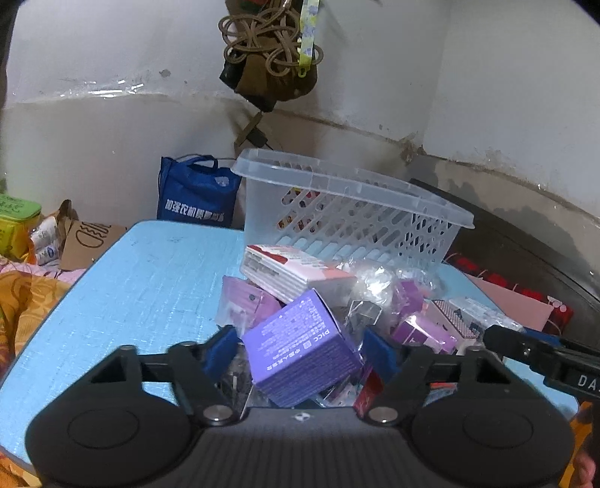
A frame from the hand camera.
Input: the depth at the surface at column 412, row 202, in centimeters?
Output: 25.6 centimeters
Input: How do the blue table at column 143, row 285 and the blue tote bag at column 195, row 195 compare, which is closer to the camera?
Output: The blue table
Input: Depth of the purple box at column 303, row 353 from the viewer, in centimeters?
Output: 13.0 centimeters
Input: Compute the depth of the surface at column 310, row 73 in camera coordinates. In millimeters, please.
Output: 653 millimeters
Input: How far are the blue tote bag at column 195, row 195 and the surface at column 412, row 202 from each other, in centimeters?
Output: 68.7 centimeters
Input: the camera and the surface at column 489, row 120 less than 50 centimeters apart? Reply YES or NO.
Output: NO
